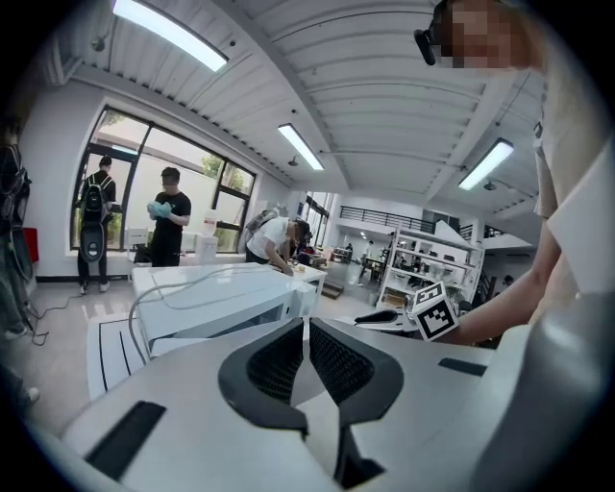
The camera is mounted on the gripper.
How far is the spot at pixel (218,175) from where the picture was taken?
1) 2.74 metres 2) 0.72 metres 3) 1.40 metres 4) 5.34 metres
1) 2.74 metres
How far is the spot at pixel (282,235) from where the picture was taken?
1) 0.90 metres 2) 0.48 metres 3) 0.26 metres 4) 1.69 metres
4) 1.69 metres
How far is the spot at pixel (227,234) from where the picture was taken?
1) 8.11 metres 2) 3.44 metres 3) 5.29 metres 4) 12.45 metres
2) 3.44 metres
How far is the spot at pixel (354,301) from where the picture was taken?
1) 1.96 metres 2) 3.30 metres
2) 3.30 metres
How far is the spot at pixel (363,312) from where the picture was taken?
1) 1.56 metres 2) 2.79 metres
2) 2.79 metres
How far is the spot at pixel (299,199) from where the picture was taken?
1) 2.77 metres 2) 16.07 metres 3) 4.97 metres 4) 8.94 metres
3) 4.97 metres
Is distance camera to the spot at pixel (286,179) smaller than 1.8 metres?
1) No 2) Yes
1) No
